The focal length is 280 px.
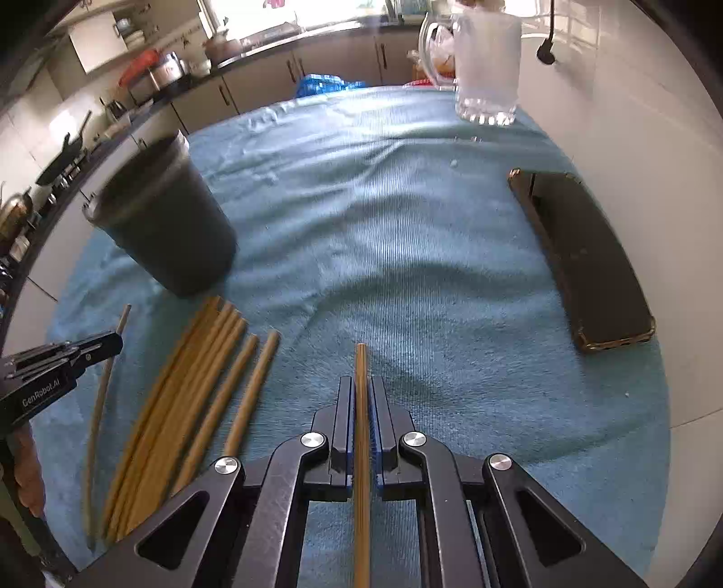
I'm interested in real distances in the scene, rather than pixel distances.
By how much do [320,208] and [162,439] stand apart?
0.656 ft

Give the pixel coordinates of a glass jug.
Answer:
[486, 68]

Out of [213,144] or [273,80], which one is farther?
[273,80]

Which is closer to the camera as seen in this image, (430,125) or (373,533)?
(373,533)

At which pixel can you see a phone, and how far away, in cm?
(583, 263), 13.9 cm

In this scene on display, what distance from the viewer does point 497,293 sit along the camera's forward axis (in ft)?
0.489

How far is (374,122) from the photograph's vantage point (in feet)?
0.876

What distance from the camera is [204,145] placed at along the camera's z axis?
0.340m

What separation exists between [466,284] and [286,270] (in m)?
0.115

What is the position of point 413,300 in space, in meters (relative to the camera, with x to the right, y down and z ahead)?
(0.032, -0.007, 0.155)

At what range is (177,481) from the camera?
0.387 feet

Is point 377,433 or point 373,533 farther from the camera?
point 373,533

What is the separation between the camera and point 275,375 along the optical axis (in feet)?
0.483

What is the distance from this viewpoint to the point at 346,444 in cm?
7.4

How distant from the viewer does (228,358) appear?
0.512ft

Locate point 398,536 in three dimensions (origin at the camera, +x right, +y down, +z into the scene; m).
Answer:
(0.020, 0.105, 0.098)

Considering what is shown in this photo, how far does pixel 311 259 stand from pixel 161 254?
0.102m

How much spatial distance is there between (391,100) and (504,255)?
0.299 m

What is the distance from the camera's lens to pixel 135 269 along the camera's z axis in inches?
8.66
